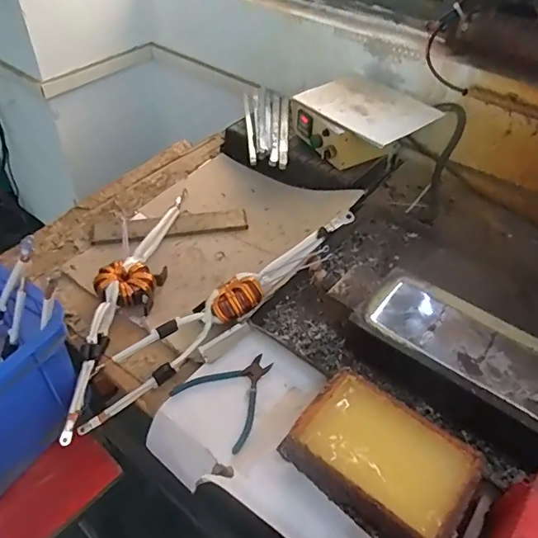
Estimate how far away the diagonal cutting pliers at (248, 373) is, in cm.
68.5
